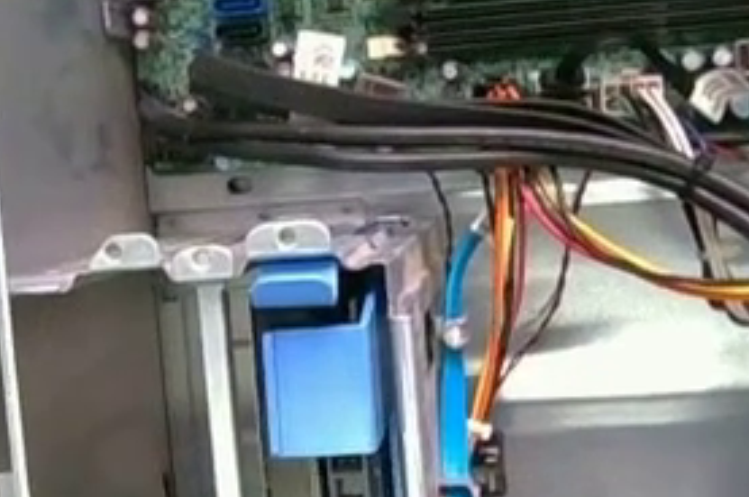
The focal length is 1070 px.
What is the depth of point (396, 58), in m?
0.338
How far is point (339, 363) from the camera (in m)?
0.214
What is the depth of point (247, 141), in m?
0.294
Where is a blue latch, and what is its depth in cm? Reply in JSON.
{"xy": [315, 309], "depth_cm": 21.7}
